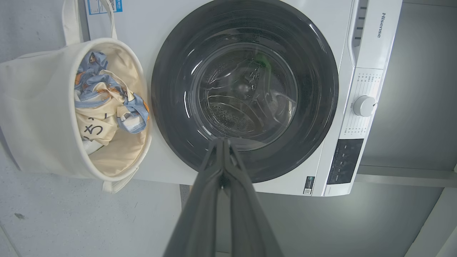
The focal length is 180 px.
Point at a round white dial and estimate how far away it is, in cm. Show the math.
Location: (364, 107)
Endpoints: (354, 103), (375, 109)
Apparent span = sqrt((375 - 354)**2 + (109 - 103)**2) = 22 px
Real span ~ 5.4 cm
Depth = focal length * real span / apparent span = 180 * 5.4 / 22 = 44.2 cm
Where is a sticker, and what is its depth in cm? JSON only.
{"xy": [310, 179], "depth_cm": 53.2}
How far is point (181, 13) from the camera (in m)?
0.439
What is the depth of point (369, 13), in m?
0.381
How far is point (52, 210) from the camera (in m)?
0.434
